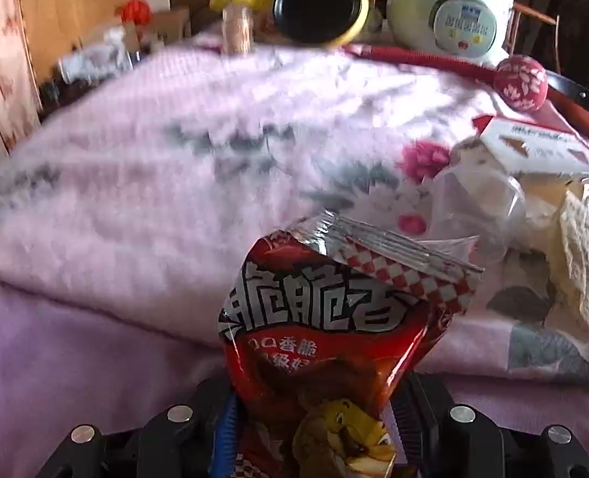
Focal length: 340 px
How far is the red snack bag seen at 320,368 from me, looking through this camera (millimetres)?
82 millimeters
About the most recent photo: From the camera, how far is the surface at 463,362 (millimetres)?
122 millimeters
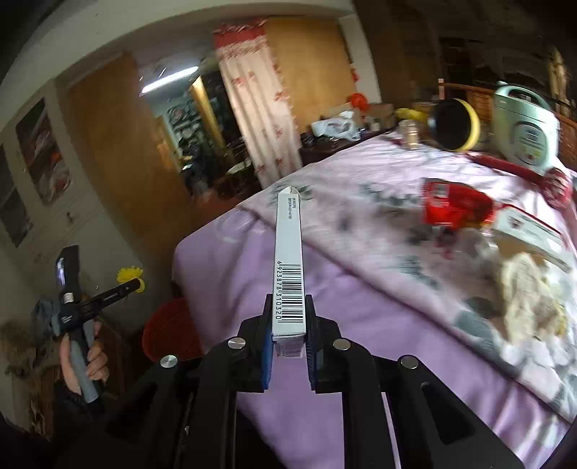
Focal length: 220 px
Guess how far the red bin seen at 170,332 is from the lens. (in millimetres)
570 millimeters
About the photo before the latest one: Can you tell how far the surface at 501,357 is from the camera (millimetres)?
121 millimeters
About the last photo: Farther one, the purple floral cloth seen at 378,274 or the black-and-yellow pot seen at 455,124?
the black-and-yellow pot
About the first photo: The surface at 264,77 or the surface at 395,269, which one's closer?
the surface at 395,269
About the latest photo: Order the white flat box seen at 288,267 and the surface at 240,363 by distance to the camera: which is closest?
the surface at 240,363
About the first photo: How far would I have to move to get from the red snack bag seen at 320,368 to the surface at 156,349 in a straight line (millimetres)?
85 millimeters
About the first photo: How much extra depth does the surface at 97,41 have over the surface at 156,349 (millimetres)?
1324 millimeters
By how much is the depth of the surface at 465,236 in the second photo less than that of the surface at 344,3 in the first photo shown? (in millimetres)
205 millimeters
